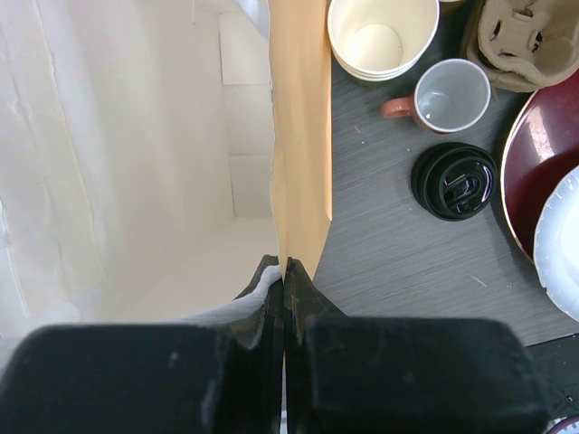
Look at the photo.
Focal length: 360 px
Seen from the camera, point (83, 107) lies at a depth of 23.5 centimetres.
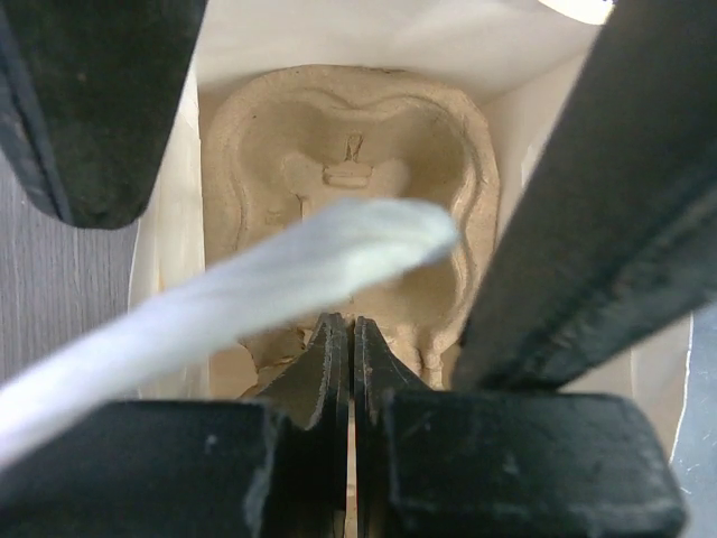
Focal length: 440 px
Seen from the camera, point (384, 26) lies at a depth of 13.4 centimetres.
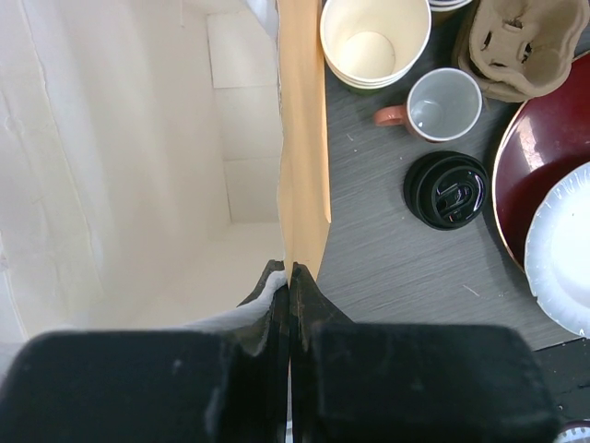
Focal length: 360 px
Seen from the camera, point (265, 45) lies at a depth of 38.7 centimetres.
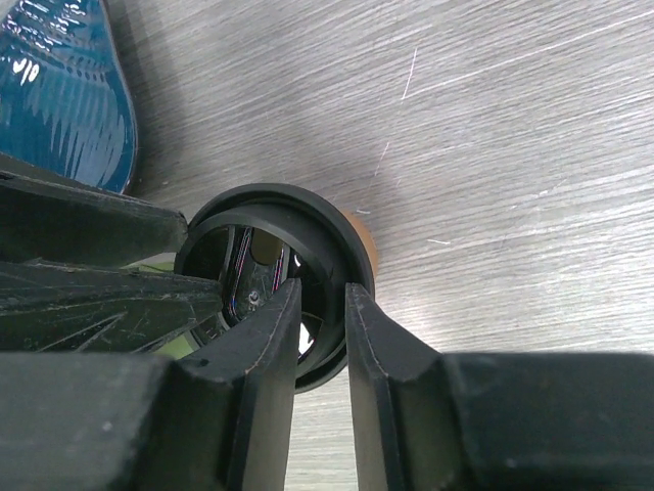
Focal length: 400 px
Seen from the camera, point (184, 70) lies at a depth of 26.6 centimetres.
